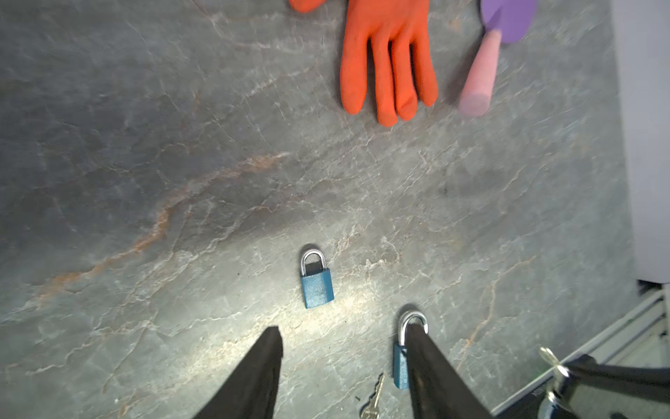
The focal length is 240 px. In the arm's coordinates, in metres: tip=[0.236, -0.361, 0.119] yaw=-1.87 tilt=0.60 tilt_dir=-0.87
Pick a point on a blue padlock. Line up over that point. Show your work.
Blue padlock: at (317, 282)
Spot straight below the gripper: (291, 277)
Offset right in the image ~ 0.019 m
Offset up in the image ~ -0.004 m
Image right, in the arm's axes = (cos(yaw), sin(yaw)) = (cos(-1.87), sin(-1.87)) = (-0.295, -0.956)
Image up, in the arm's axes = (-sin(yaw), cos(yaw)) = (0.956, -0.295)
Move = offset right * image right + offset up * image up = 0.019 * (-0.295, -0.956) + (-0.004) * (0.956, -0.295) = (-0.009, -0.017) m
Goal = tip + move = (0.236, -0.361) + (-0.009, -0.017) = (0.227, -0.378) m
Length of the move = sqrt((-0.009)**2 + (-0.017)**2) = 0.019 m
Lined up already (within 0.02 m)? 0.019 < 0.02, so yes
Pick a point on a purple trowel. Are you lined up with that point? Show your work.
Purple trowel: at (506, 15)
Spot straight below the gripper: (291, 277)
Offset right in the image ~ 0.228 m
Offset up in the image ~ 0.251 m
Image right, in the arm's axes = (cos(yaw), sin(yaw)) = (cos(-1.87), sin(-1.87)) = (-0.295, -0.956)
Image up, in the arm's axes = (-sin(yaw), cos(yaw)) = (0.956, -0.295)
Move = offset right * image right + offset up * image up = 0.228 * (-0.295, -0.956) + 0.251 * (0.956, -0.295) = (0.173, -0.292) m
Goal = tip + move = (0.236, -0.361) + (0.173, -0.292) = (0.409, -0.653) m
Length of the move = sqrt(0.173**2 + (-0.292)**2) = 0.339 m
Lined up (within 0.02 m)? 0.339 >= 0.02, so no
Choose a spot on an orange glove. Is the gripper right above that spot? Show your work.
Orange glove: at (382, 21)
Spot straight below the gripper: (291, 277)
Offset right in the image ~ 0.070 m
Offset up in the image ~ 0.198 m
Image right, in the arm's axes = (cos(yaw), sin(yaw)) = (cos(-1.87), sin(-1.87)) = (-0.295, -0.956)
Image up, in the arm's axes = (-sin(yaw), cos(yaw)) = (0.956, -0.295)
Move = offset right * image right + offset up * image up = 0.070 * (-0.295, -0.956) + 0.198 * (0.956, -0.295) = (0.169, -0.125) m
Goal = tip + move = (0.236, -0.361) + (0.169, -0.125) = (0.405, -0.486) m
Length of the move = sqrt(0.169**2 + (-0.125)**2) = 0.210 m
Lined up (within 0.02 m)? 0.210 >= 0.02, so no
